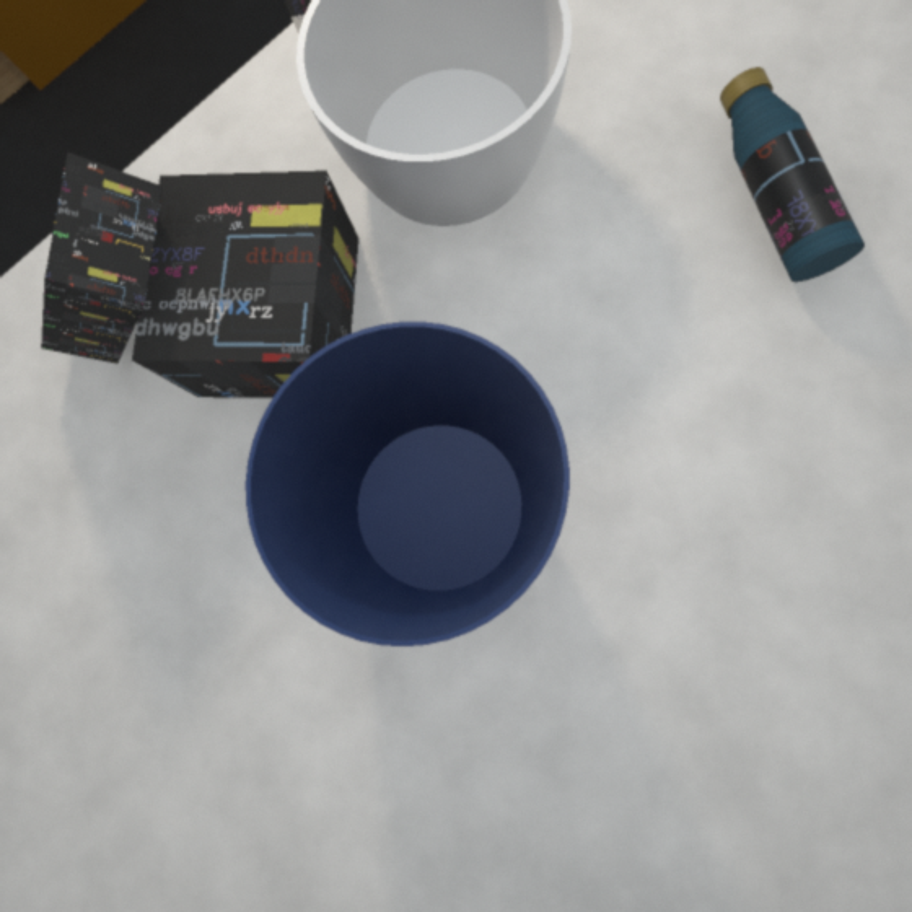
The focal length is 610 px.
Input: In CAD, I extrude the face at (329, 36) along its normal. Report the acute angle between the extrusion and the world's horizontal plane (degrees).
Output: 6
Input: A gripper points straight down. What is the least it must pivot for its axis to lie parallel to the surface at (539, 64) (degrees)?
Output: 12
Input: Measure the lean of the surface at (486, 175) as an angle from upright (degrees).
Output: 7
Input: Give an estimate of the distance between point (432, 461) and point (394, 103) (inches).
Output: 10.8
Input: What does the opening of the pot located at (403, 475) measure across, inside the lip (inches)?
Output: 5.7
